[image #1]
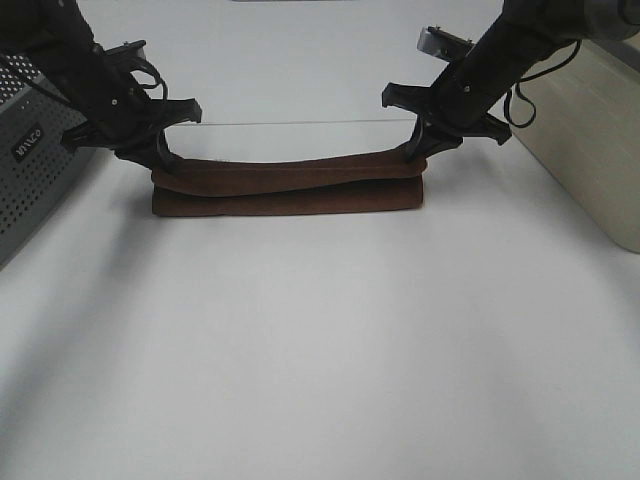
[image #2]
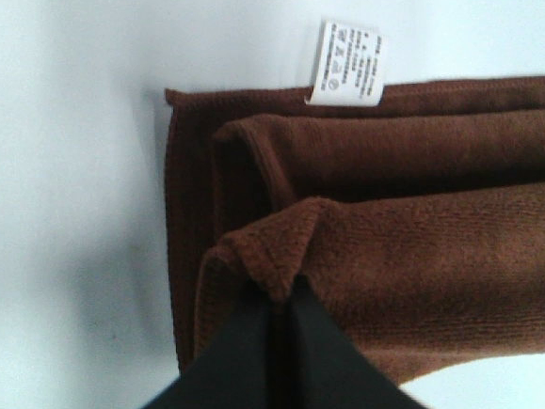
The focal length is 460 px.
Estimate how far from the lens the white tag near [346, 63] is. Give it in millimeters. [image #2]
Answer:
184 mm
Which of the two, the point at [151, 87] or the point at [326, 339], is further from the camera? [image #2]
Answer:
the point at [151, 87]
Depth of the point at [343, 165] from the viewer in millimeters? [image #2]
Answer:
176 mm
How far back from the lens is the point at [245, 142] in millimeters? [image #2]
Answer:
165 mm
